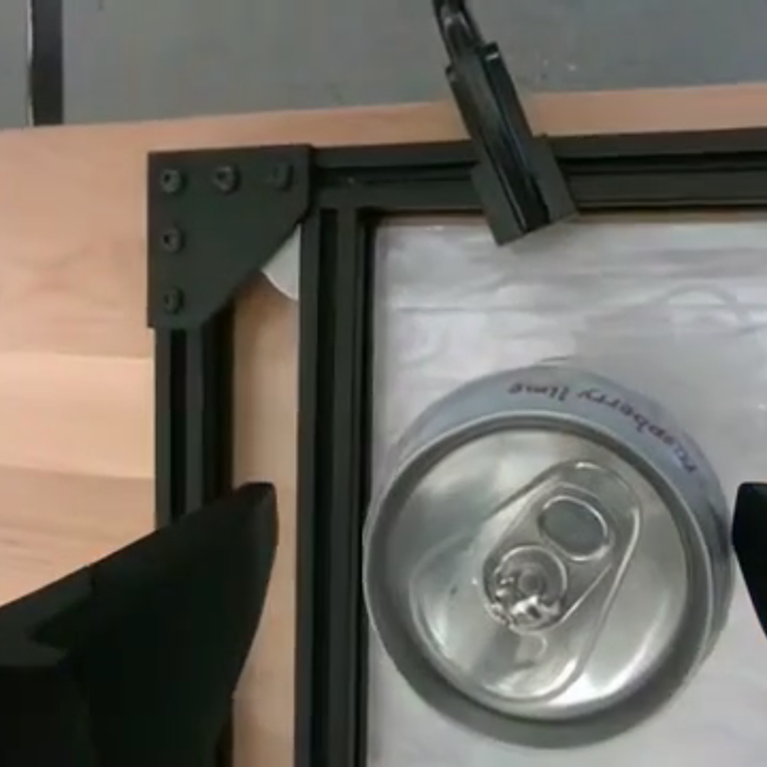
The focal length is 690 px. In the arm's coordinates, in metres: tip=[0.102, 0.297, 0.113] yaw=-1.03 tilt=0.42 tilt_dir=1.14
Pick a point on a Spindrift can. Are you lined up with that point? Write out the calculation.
Spindrift can: at (550, 567)
Where the gripper would land: (507, 502)
Offset right in the image ~ 0.006 m
Offset up in the image ~ -0.011 m
Image right, in the arm's axes = (cos(yaw), sin(yaw)) = (cos(-1.03), sin(-1.03)) = (0.515, -0.857)
Image up, in the arm's axes = (-sin(yaw), cos(yaw)) = (0.857, 0.515)
Move = offset right * image right + offset up * image up = 0.006 * (0.515, -0.857) + (-0.011) * (0.857, 0.515) = (-0.006, -0.011) m
Target = tip + move = (0.102, 0.297) + (-0.006, -0.011) = (0.096, 0.286) m
Length of the move = sqrt((-0.006)**2 + (-0.011)**2) = 0.013 m
Lined up (within 0.02 m)? 0.013 < 0.02, so yes
